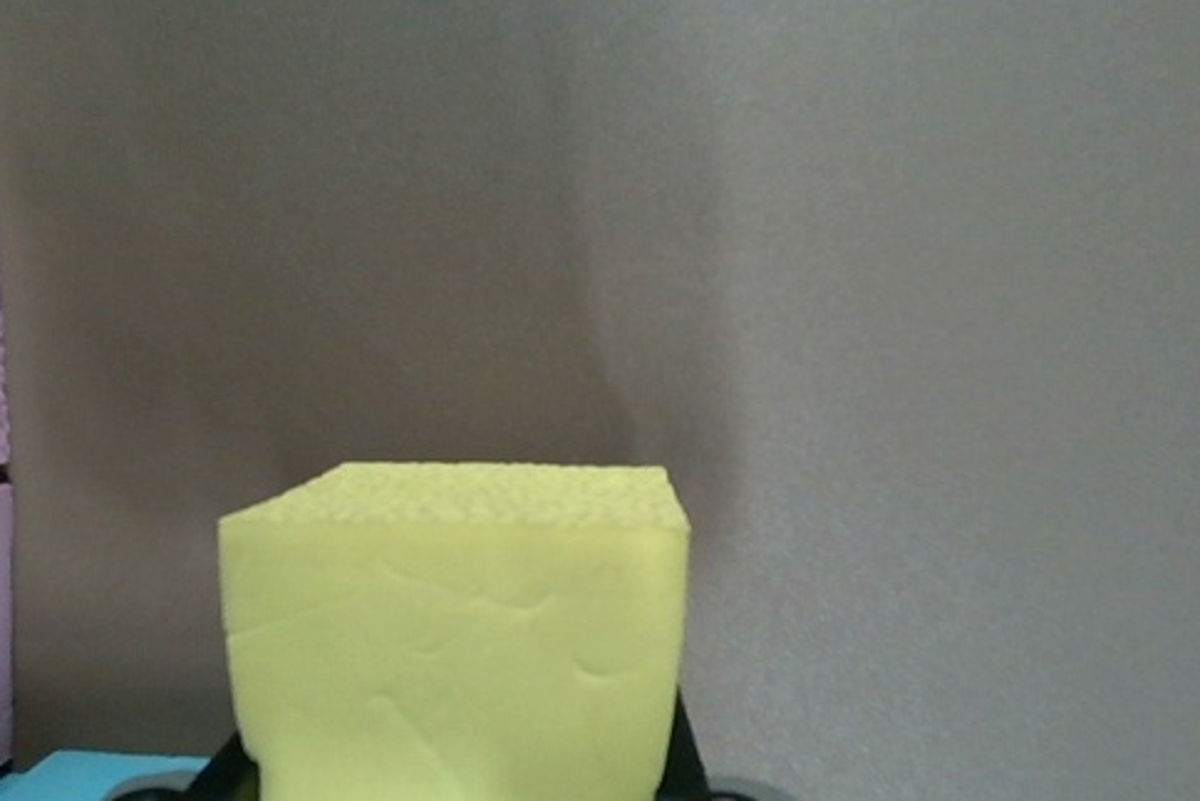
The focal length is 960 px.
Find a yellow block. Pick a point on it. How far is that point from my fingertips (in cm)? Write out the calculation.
Where the fingertips would meet: at (475, 758), depth: about 16.4 cm
Yellow block: at (454, 633), depth: about 11.9 cm
Ahead = object depth - fingertip depth = 11.9 - 16.4 = -4.5 cm
Right of the fingertips: about 0.0 cm
Down from the fingertips: about -3.3 cm
Straight-line distance = sqrt(ahead^2 + right^2 + down^2) = sqrt((-4.5)^2 + 0.0^2 + (-3.3)^2) = 5.6 cm
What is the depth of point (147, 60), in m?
0.200
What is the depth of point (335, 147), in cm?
19.8
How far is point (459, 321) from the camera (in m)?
0.198
